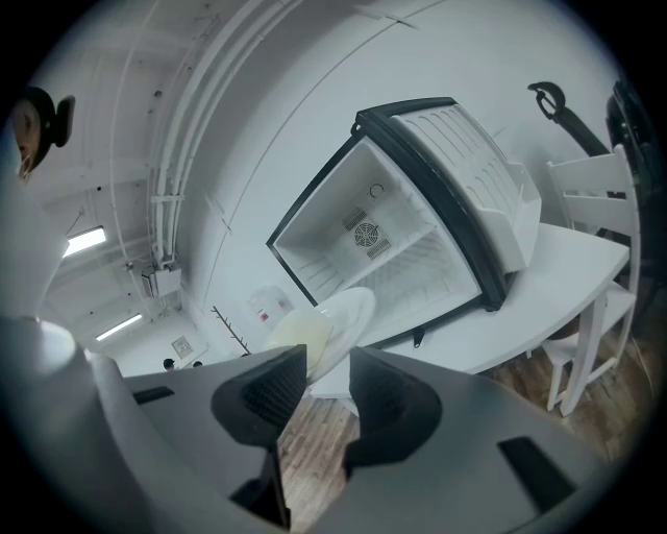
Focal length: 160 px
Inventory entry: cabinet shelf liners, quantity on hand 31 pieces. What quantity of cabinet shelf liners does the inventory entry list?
The entry lists 31 pieces.

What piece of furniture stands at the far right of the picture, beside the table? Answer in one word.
Chair

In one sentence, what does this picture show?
A tilted fisheye view shows a gripper holding a white, rounded item near an open, empty mini fridge on a white table.

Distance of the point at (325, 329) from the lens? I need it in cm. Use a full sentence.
The point at (325, 329) sits 14.7 cm from the camera.

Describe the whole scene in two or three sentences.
A gripper with two dark fingers holds a white, rounded object in front of a small open mini fridge with a dark frame, which sits on a white table. A white chair stands beside the table on a wood-look floor. The room has white walls, pipes running along the ceiling and bright ceiling lights, and the wide-angle view is tilted.

